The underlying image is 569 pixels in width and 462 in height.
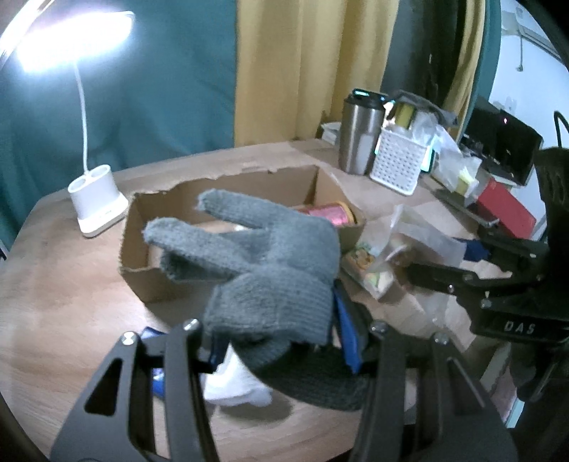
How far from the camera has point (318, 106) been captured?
548 millimetres

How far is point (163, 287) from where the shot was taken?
0.185 meters

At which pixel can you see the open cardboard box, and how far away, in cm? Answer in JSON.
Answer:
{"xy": [149, 281], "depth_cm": 17.0}

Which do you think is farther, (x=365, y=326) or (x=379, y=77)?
(x=379, y=77)

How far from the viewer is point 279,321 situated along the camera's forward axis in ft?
0.276

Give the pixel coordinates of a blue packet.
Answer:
(157,377)

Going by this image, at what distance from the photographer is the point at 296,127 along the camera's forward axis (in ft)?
1.798

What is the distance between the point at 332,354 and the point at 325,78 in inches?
24.96

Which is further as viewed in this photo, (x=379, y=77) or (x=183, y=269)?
(x=379, y=77)

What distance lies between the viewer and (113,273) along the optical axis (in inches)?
8.46

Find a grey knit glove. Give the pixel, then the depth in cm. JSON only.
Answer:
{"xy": [263, 263], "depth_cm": 10.7}

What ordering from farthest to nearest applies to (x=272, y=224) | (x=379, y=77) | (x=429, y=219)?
(x=379, y=77) > (x=429, y=219) > (x=272, y=224)

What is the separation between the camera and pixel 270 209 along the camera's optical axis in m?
0.134

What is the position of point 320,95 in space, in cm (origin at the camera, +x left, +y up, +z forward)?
(-10.1, 37.9, 52.5)

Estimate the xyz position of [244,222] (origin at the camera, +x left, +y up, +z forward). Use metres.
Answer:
(0.024, 0.005, 0.129)

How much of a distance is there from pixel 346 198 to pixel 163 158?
1.442ft

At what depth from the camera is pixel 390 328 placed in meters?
0.075

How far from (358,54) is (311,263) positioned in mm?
619

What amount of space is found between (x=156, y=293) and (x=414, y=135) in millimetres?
467

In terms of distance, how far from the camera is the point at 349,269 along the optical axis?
0.795ft
